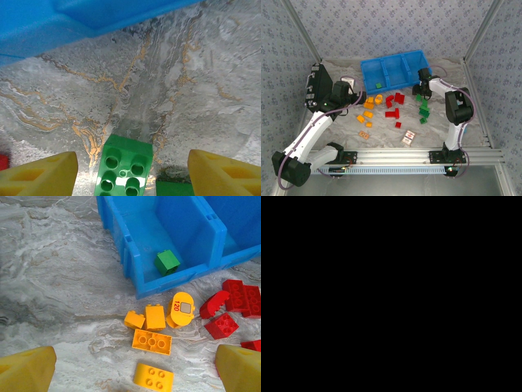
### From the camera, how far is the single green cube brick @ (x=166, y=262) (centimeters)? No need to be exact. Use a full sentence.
The camera is separated from the single green cube brick @ (x=166, y=262) by 31 cm.

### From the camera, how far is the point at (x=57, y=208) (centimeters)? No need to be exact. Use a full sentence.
The camera is separated from the point at (x=57, y=208) by 39 cm.

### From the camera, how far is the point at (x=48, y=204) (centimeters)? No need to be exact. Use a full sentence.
The camera is separated from the point at (x=48, y=204) by 39 cm.

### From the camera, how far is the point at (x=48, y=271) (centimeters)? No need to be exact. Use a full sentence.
The camera is separated from the point at (x=48, y=271) by 33 cm.

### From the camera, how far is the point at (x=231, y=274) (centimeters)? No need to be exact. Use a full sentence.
The camera is separated from the point at (x=231, y=274) by 36 cm.

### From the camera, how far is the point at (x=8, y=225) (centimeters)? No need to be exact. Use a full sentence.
The camera is separated from the point at (x=8, y=225) by 36 cm.

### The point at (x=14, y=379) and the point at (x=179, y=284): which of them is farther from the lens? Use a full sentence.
Depth comparison of the point at (x=14, y=379) and the point at (x=179, y=284): the farther is the point at (x=179, y=284).

